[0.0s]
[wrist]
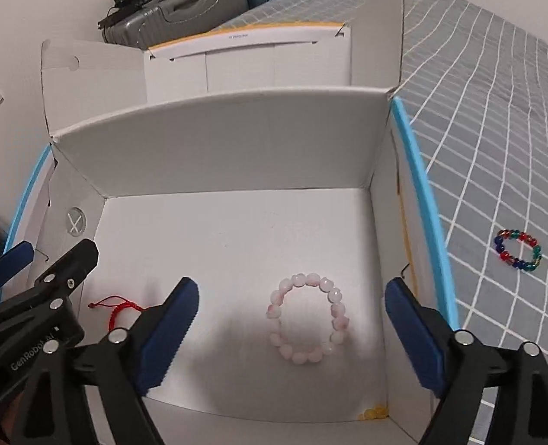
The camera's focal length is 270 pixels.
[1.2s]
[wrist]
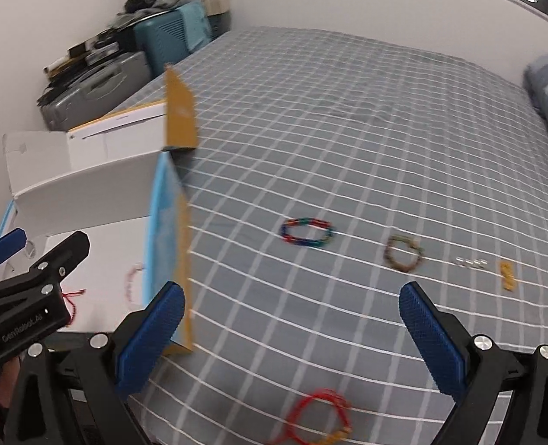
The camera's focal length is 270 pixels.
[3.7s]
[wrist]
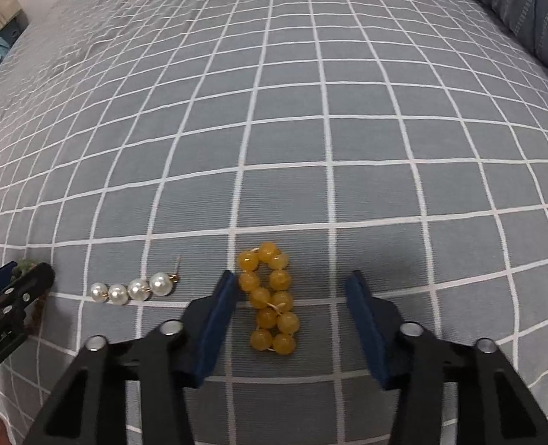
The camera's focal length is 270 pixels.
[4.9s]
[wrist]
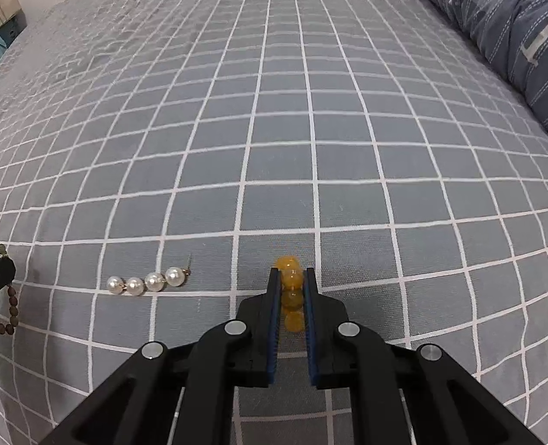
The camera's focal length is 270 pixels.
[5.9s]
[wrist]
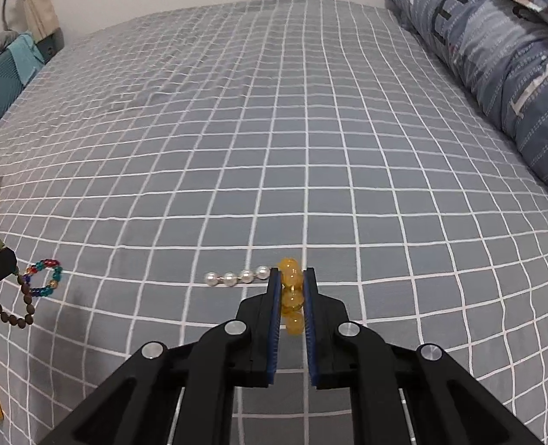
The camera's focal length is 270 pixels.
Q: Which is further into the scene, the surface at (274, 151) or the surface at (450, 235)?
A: The surface at (274, 151)
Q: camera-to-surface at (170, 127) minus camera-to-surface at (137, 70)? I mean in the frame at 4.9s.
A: About -5.9 centimetres
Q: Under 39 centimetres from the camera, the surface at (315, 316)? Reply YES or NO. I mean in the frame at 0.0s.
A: YES
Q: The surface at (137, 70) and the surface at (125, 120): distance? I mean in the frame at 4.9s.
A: About 10.9 centimetres
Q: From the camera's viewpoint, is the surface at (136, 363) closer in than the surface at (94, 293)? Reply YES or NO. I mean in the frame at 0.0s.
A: YES
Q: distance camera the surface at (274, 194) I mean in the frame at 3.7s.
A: About 13.7 centimetres
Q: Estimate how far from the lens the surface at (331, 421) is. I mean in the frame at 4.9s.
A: About 11.1 centimetres
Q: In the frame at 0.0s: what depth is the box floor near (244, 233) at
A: About 25.3 centimetres
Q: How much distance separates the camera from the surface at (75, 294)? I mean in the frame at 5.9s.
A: About 21.1 centimetres
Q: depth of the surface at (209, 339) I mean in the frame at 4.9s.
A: About 6.8 centimetres
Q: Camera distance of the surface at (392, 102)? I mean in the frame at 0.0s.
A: About 15.7 centimetres
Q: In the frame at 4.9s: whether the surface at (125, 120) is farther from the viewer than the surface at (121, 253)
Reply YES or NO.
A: YES
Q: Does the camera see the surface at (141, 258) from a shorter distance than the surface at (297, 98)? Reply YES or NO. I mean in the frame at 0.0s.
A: NO
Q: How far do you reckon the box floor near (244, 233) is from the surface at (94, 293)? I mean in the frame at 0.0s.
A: About 18.7 centimetres
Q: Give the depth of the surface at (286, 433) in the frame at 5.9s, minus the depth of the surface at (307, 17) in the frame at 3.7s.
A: -7.4 centimetres
